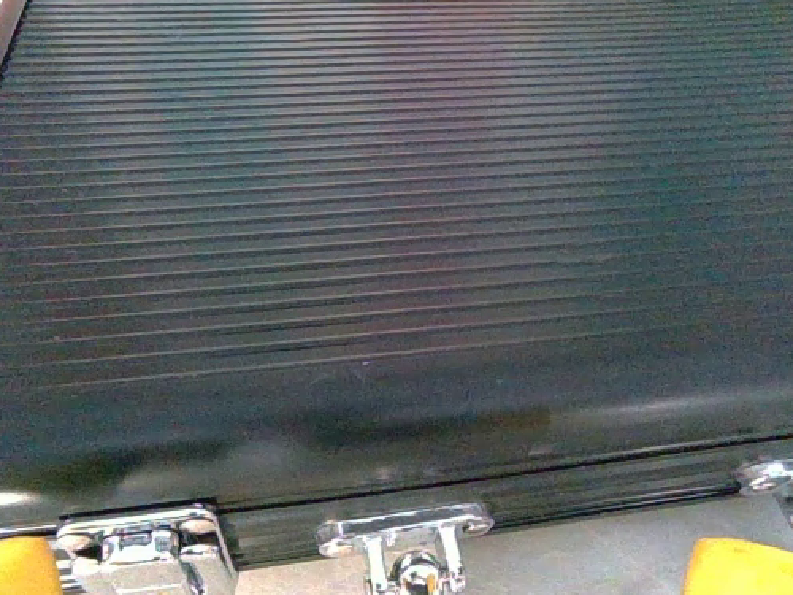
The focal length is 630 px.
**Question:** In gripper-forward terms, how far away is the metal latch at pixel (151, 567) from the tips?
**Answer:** Still 1.3cm.

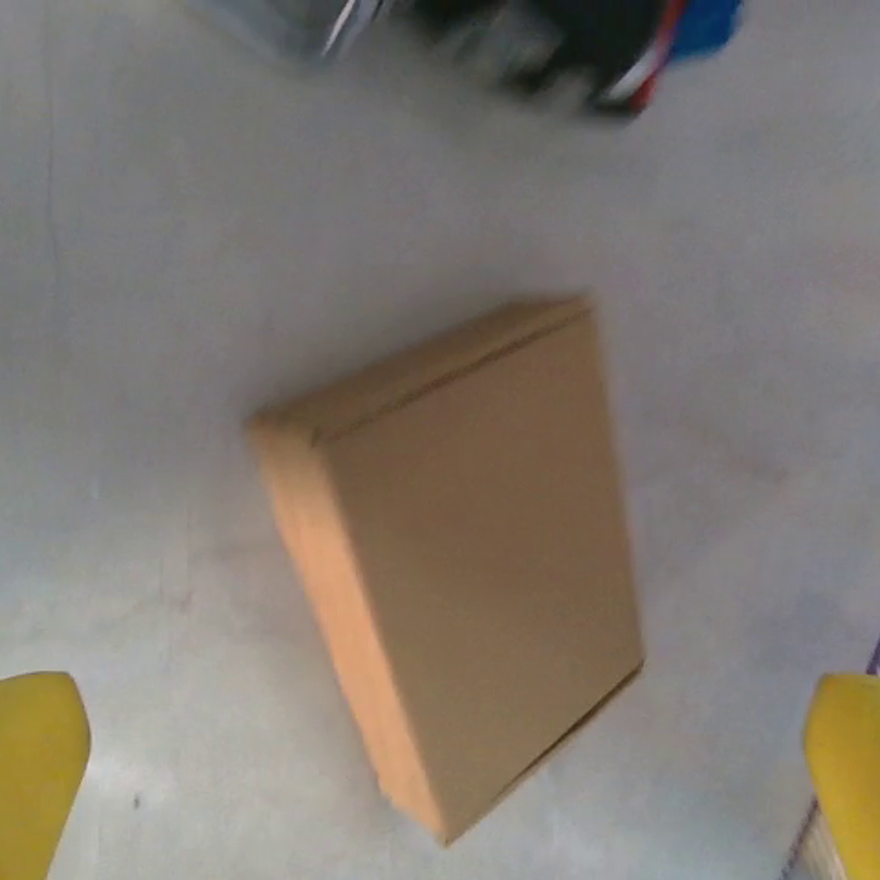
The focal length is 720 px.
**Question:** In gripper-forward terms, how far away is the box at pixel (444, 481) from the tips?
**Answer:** Still 16.7cm.

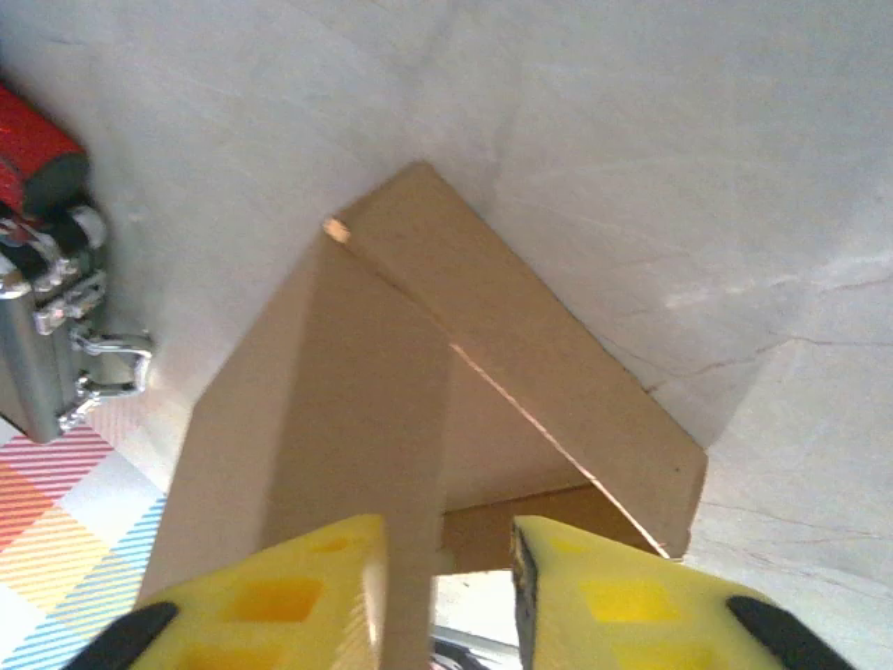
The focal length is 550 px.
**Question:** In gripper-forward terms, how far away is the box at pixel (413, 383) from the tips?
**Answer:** Still 5.2cm.

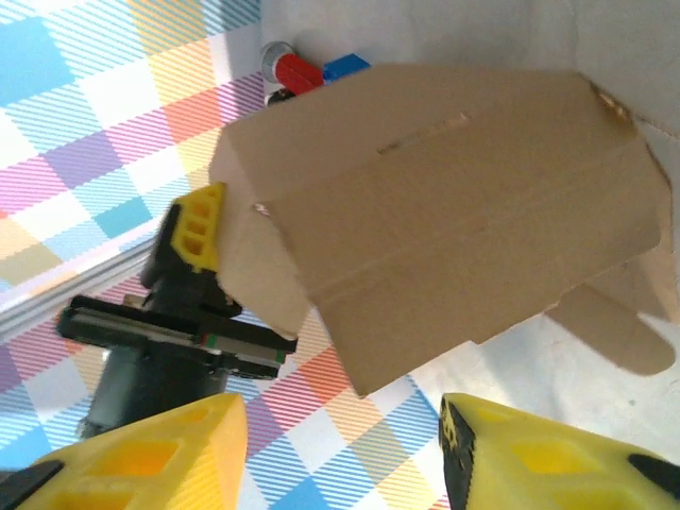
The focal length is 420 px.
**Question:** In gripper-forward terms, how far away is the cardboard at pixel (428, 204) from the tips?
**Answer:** Still 8.4cm.

